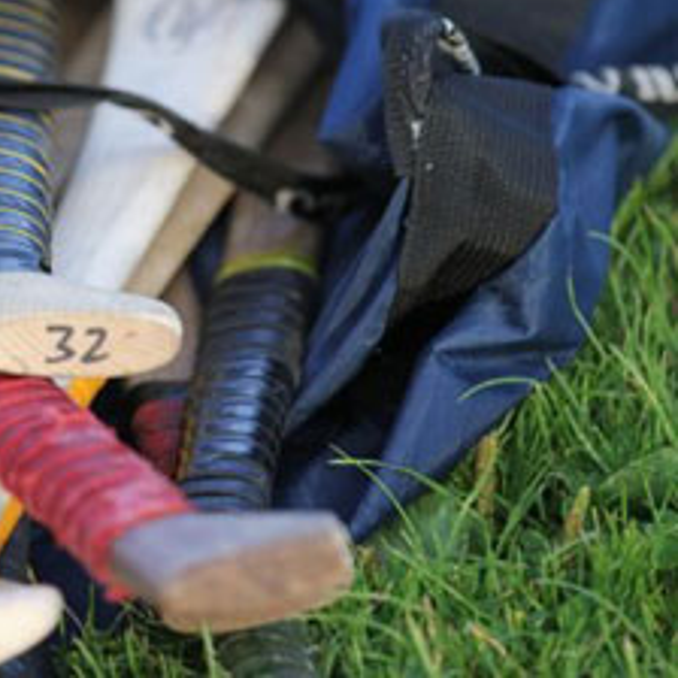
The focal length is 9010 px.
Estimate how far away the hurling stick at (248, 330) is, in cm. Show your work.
Edges: (308, 96), (224, 512)
True span ≈ 10.6 cm
Span in the image = √((308 − 224)² + (512 − 96)²) = 424 px
Distance = focal length × true span / span in the image = 9010 × 10.6 / 424 = 225.2 cm
